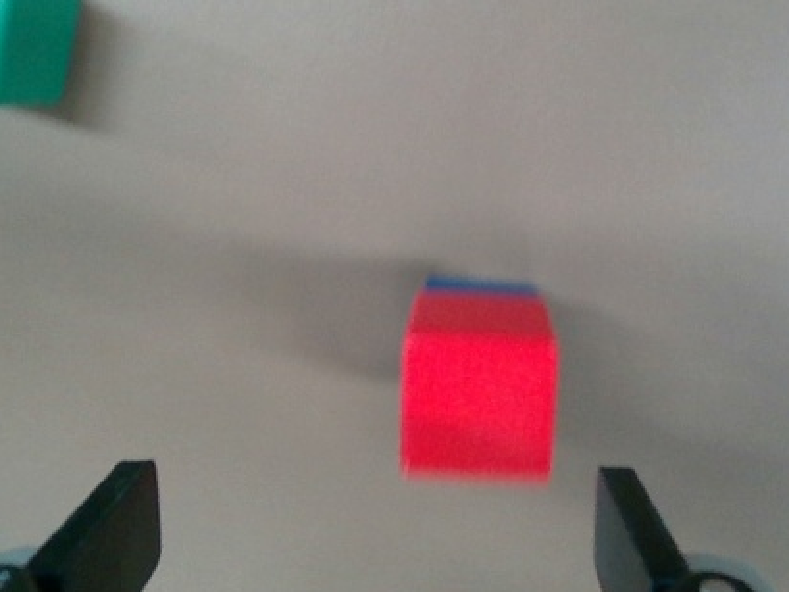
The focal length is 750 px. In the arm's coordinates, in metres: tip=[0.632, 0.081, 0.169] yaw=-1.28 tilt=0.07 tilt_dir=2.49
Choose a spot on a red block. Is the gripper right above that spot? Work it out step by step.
Red block: at (478, 346)
Going straight down, the gripper lands at: (411, 363)
Gap right in the picture ~ 0.021 m
Gap up in the picture ~ 0.005 m
Picture right, in the arm's axes = (cos(yaw), sin(yaw)) = (cos(-1.28), sin(-1.28)) = (0.287, -0.958)
Picture up, in the arm's axes = (-sin(yaw), cos(yaw)) = (0.958, 0.287)
Move = gap right * picture right + gap up * picture up = 0.021 * (0.287, -0.958) + 0.005 * (0.958, 0.287) = (0.011, -0.019) m
Goal = tip + move = (0.632, 0.081) + (0.011, -0.019) = (0.643, 0.062) m
Length of the move = sqrt(0.011**2 + (-0.019)**2) = 0.022 m
Lined up (within 0.02 m)? 0.022 >= 0.02, so no
